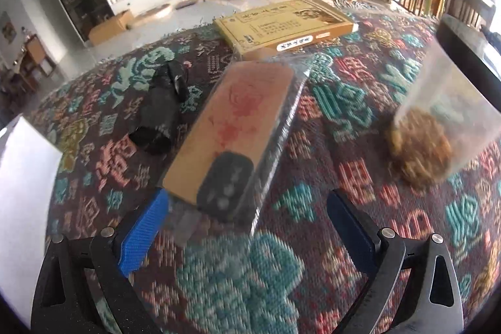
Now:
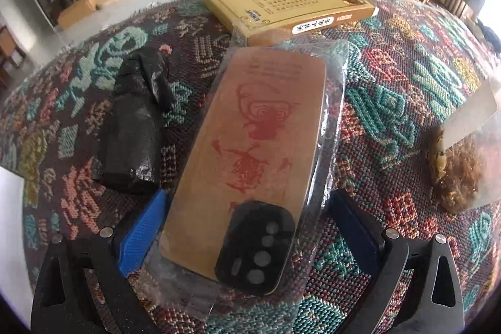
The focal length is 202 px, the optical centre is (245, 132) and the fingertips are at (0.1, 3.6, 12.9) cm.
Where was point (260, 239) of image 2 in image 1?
[229, 176]
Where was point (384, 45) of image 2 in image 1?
[358, 54]
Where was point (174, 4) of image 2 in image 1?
[195, 30]
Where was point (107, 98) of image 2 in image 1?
[142, 96]
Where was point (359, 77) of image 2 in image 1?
[325, 78]
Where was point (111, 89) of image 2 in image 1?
[146, 89]
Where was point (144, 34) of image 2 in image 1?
[172, 53]
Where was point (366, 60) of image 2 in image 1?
[336, 66]
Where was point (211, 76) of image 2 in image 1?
[216, 82]
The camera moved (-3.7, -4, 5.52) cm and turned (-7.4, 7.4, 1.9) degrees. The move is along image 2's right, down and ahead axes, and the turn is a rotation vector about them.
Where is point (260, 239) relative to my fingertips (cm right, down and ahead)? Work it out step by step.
Same point in image 1: (229, 176)
Lens distortion: too large to triangulate
Depth by eye ≈ 9.1 cm
Right of the camera ≈ 0.7 cm
Down from the camera ≈ 5.4 cm
Offset = (right, down, depth) - fingertips = (0.7, 5.4, 9.1) - (0.1, 3.6, 12.9) = (0.6, 1.8, -3.8) cm
Between the fingers? maybe
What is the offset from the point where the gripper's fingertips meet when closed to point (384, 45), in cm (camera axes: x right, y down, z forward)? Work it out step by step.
Same point in image 1: (358, 54)
Lens distortion: too large to triangulate
Depth by eye ≈ 16.4 cm
Right of the camera ≈ 15.0 cm
Down from the camera ≈ -9.4 cm
Offset = (right, down, depth) - fingertips = (15.0, -9.4, 16.4) - (0.1, 3.6, 12.9) = (14.9, -13.0, 3.5) cm
Between the fingers? no
